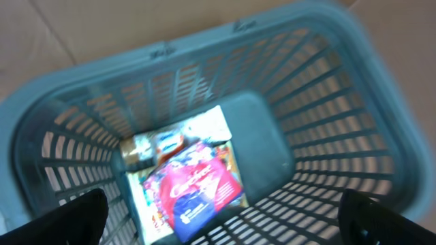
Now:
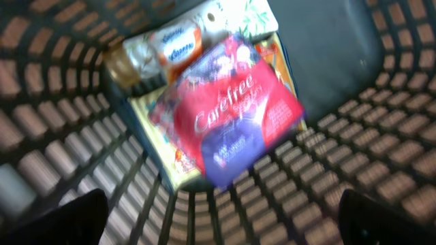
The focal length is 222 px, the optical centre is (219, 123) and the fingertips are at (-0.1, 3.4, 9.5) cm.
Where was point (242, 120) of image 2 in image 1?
[202, 192]
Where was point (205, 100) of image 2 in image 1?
[180, 177]
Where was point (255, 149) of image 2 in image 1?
[209, 213]
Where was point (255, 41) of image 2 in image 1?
[215, 145]
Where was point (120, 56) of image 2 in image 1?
[131, 144]
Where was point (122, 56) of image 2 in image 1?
[132, 144]
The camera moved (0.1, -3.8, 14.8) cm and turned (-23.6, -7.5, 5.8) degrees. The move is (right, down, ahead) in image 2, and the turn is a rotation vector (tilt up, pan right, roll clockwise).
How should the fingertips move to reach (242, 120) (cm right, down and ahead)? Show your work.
In image 1: (202, 192)
Lens distortion: small
With the camera's turn undone = (202, 192) rotated by (23.6, 7.5, -5.8) degrees = (234, 98)
Parallax in y = 98 - 120 = -22 px
Pixels from centre = 98 - 123 = -25 px
Depth = (focal length * move down - pixels from centre * move ahead) / parallax = (222 * (-3.8) - (-25) * 14.8) / (-22) = (-843.6 - (-370)) / (-22) = -473.6 / (-22) = 21.5 cm
Right of the camera = (x - centre x) * depth / focal length = (242 - 219) * 21.5 / 222 = 2.2 cm
Down from the camera = (y - centre y) * depth / focal length = (120 - 123) * 21.5 / 222 = -0.3 cm
Offset = (right, down, depth) - fingertips = (2.2, -0.3, 21.5) - (-0.1, 3.4, 9.5) = (2.3, -3.7, 12.0) cm
Is that point where the fingertips would close? no
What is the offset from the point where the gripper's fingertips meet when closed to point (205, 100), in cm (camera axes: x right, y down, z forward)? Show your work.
In image 1: (180, 177)
Lens distortion: small
With the camera's turn undone = (180, 177) rotated by (23.6, 7.5, -5.8) degrees = (211, 86)
Parallax in y = 86 - 100 = -14 px
Pixels from centre = 86 - 123 = -37 px
Depth = (focal length * move down - pixels from centre * move ahead) / parallax = (222 * (-3.8) - (-37) * 14.8) / (-14) = (-843.6 - (-547.6)) / (-14) = -296 / (-14) = 21.1 cm
Right of the camera ~ -1.2 cm
Down from the camera ~ -2.1 cm
Offset = (right, down, depth) - fingertips = (-1.2, -2.1, 21.1) - (-0.1, 3.4, 9.5) = (-1.1, -5.5, 11.6) cm
Is that point where the fingertips would close? no
